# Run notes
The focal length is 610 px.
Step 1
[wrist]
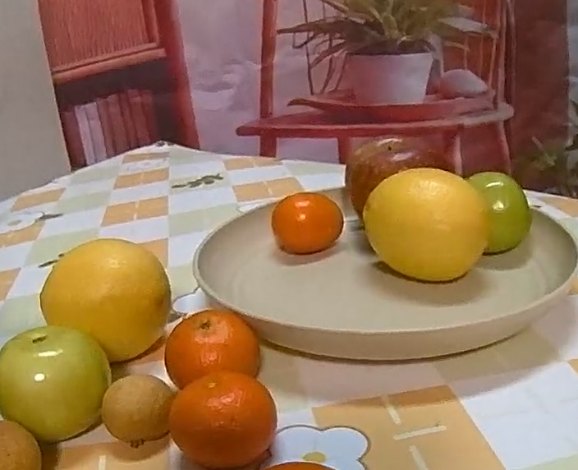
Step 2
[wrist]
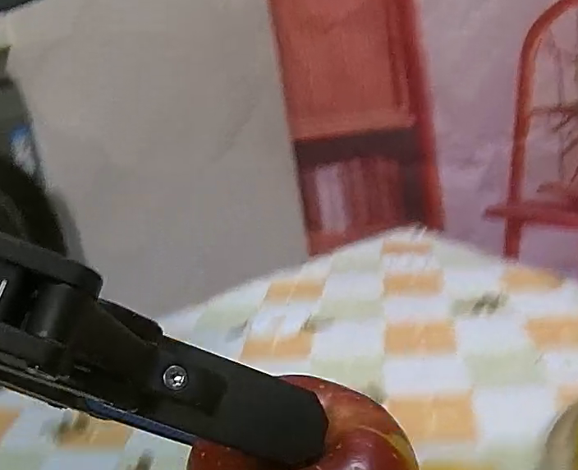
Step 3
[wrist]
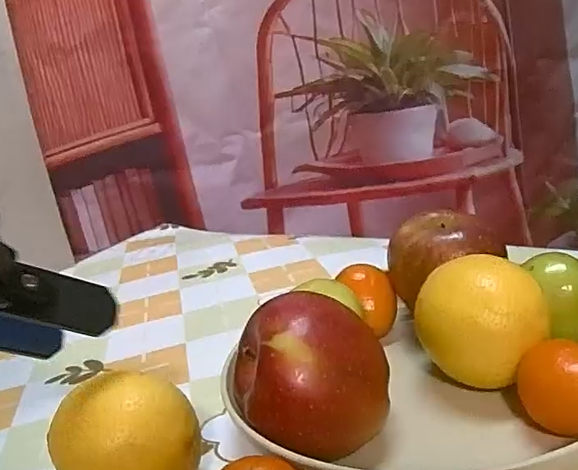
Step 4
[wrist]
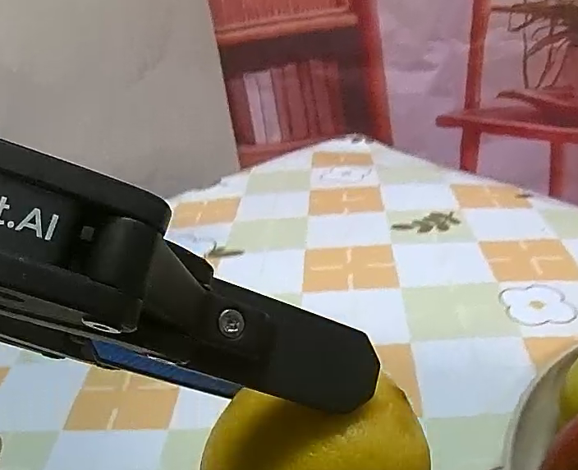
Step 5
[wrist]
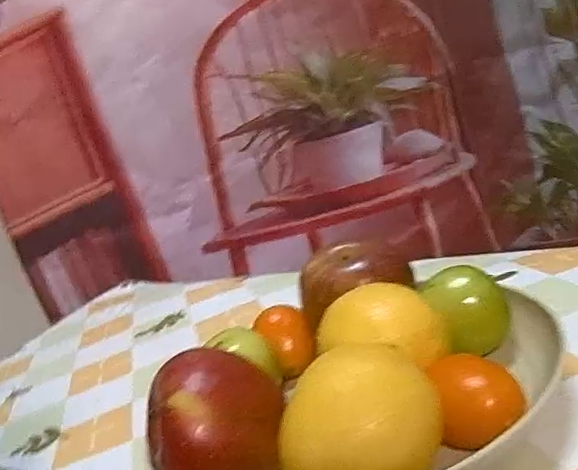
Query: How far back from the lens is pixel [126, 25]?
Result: Approximately 87.0 cm.
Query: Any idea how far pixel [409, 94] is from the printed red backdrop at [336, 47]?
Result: Approximately 13.9 cm.
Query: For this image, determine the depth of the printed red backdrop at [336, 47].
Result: Approximately 92.9 cm.
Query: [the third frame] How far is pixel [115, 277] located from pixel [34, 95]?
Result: Approximately 45.0 cm.
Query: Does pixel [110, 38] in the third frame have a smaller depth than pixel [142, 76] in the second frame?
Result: Yes.
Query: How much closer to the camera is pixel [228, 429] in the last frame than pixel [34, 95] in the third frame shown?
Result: 63.7 cm.
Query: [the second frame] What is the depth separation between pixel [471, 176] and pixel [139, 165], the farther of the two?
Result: Approximately 43.0 cm.
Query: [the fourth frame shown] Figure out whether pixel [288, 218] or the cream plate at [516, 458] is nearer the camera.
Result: The cream plate at [516, 458].
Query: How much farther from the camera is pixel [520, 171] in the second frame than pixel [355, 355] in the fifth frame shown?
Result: 66.3 cm.
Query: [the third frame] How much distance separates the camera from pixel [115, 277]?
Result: Approximately 56.1 cm.
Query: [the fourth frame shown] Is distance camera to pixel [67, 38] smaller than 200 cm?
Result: Yes.
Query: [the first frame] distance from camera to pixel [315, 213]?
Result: Approximately 35.4 cm.
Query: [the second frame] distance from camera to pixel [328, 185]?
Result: Approximately 93.4 cm.
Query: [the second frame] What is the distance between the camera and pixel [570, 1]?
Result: Approximately 77.7 cm.
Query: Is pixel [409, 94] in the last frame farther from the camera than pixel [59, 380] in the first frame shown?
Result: Yes.
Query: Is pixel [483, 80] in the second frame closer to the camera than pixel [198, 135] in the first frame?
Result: Yes.
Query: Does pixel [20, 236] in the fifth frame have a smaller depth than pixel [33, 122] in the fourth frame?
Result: Yes.
